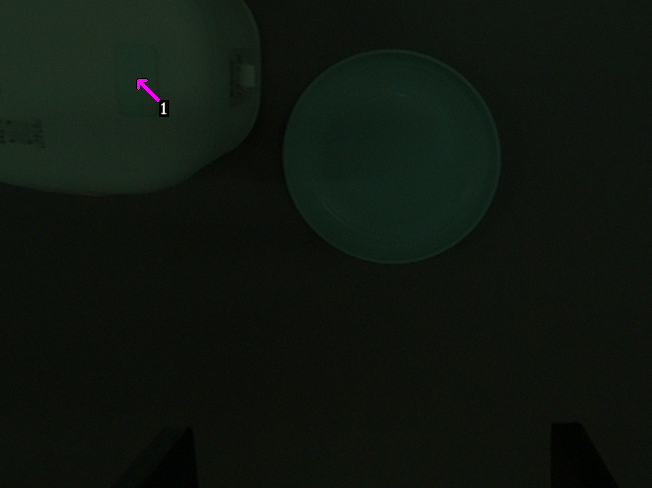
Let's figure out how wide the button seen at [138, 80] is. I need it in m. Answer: 0.026 m
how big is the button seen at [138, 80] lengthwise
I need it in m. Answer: 0.044 m
